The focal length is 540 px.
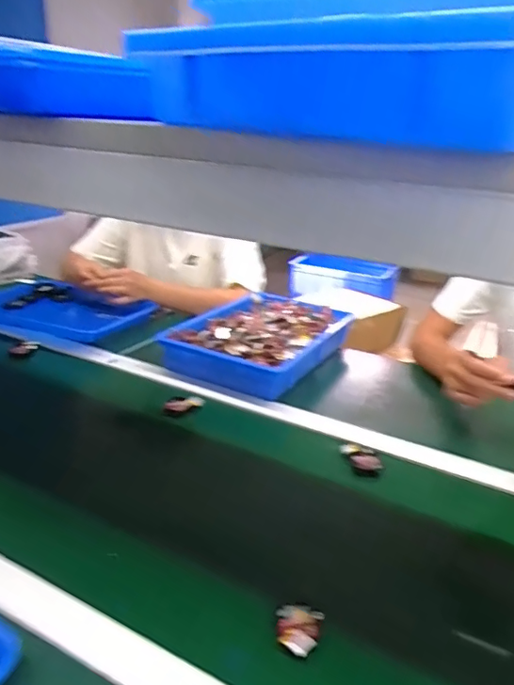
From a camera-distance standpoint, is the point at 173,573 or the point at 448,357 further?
the point at 173,573

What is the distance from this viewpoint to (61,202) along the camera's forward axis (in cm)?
102.7

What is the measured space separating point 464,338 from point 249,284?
0.599 metres

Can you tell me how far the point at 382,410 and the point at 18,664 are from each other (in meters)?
0.658

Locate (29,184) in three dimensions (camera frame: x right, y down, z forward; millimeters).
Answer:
(-407, -282, 967)

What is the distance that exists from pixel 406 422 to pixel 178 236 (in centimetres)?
67.6

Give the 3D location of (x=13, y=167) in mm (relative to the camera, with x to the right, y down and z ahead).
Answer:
(-413, -298, 916)

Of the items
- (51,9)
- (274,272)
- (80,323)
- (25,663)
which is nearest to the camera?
(25,663)

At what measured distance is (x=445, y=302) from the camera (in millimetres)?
1015

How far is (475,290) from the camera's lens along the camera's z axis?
1.003m

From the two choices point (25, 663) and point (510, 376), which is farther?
point (510, 376)

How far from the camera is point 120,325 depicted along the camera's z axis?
1.071 metres

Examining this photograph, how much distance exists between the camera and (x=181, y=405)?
0.805 metres

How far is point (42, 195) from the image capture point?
3.254ft

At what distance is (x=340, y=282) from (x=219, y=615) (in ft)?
6.730

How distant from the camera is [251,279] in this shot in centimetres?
122.9

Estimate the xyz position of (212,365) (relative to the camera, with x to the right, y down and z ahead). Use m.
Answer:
(-0.072, 0.037, 0.869)

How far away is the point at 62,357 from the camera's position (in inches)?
39.85

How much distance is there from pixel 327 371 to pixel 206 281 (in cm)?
40.7

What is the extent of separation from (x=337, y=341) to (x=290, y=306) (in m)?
0.119

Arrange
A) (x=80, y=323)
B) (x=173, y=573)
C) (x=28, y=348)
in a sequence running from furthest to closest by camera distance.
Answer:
1. (x=80, y=323)
2. (x=173, y=573)
3. (x=28, y=348)

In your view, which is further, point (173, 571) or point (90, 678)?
point (173, 571)

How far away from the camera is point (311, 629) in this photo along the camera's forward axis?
0.477 metres
